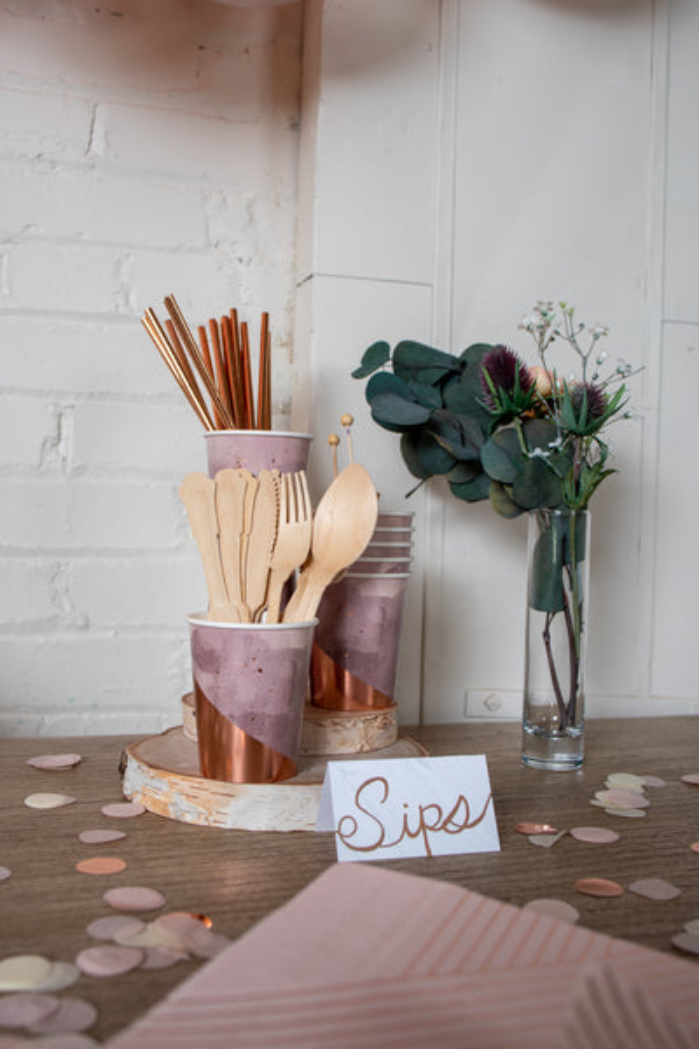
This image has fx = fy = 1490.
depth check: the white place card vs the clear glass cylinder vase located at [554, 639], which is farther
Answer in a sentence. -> Of the pair the white place card and the clear glass cylinder vase located at [554, 639], the one farther out is the clear glass cylinder vase.
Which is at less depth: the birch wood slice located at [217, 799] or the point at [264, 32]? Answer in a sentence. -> Weighing the birch wood slice located at [217, 799] against the point at [264, 32] for camera distance, the nearer is the birch wood slice located at [217, 799].
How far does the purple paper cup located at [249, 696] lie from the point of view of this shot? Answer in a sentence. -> From the viewpoint of this photo, the purple paper cup located at [249, 696] is 88.5 cm away.
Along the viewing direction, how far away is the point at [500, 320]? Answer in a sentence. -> The picture puts the point at [500, 320] at a depth of 121.6 cm.
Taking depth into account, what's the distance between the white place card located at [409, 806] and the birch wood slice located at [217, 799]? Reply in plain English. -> Straight-line distance, the white place card located at [409, 806] to the birch wood slice located at [217, 799]: 11.5 cm.
